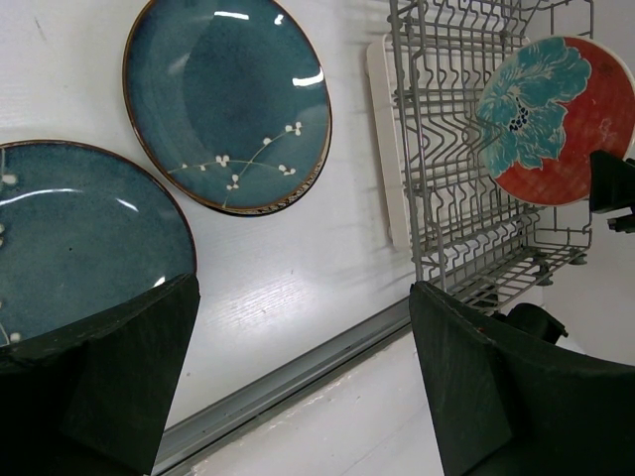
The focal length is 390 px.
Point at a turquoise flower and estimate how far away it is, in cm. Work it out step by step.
Location: (556, 119)
Endpoints: (483, 90), (563, 121)
Size in pixels = sqrt((563 - 483)^2 + (121 - 90)^2) = 86 px
Actual size: about 12.0 cm
Depth = focal length * actual size / size in pixels = 390 * 12.0 / 86 = 54.4 cm
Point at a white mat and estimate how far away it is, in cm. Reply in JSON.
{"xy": [382, 150], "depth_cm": 51.7}
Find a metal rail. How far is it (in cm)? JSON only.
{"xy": [298, 381], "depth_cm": 49.9}
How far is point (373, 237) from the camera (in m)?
0.549
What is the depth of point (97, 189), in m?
0.326
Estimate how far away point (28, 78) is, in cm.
30.4
